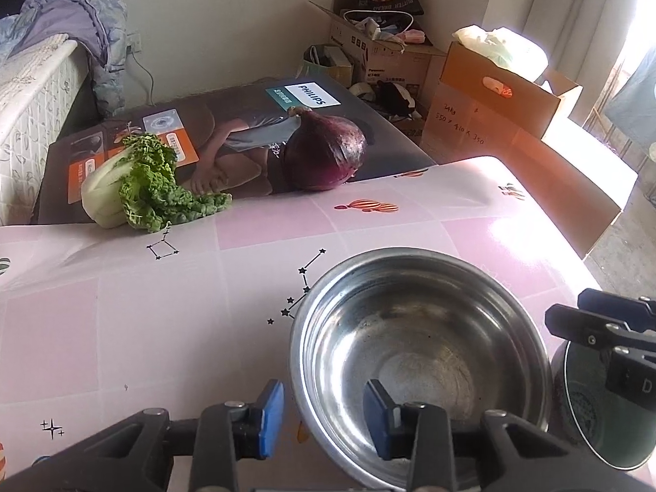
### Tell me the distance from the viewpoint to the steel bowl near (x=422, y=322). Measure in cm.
Close to 21.9 centimeters.

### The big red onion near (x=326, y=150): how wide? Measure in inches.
Around 3.4 inches across.

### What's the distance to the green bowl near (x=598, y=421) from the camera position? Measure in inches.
That's 8.6 inches.

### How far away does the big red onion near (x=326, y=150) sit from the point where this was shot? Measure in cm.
37.1 centimeters, roughly.

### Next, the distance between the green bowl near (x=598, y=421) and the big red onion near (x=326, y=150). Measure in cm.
Around 36.6 centimeters.

